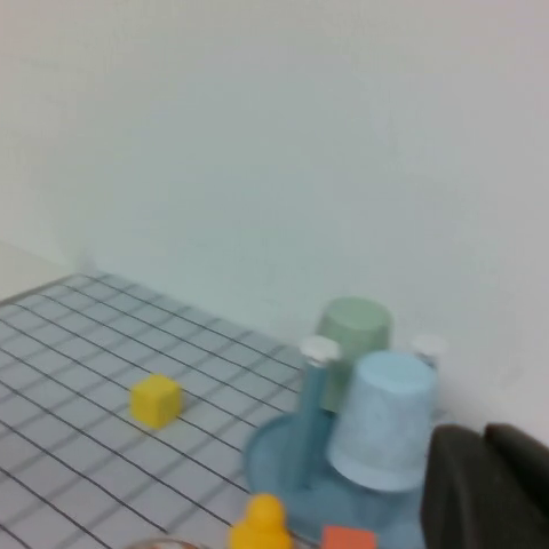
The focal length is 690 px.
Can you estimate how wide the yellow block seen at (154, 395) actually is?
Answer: Just about 1.8 in.
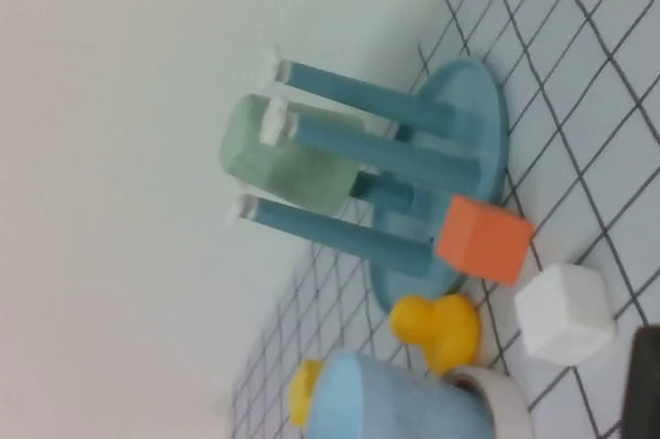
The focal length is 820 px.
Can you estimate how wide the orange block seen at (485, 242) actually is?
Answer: Just about 1.6 in.
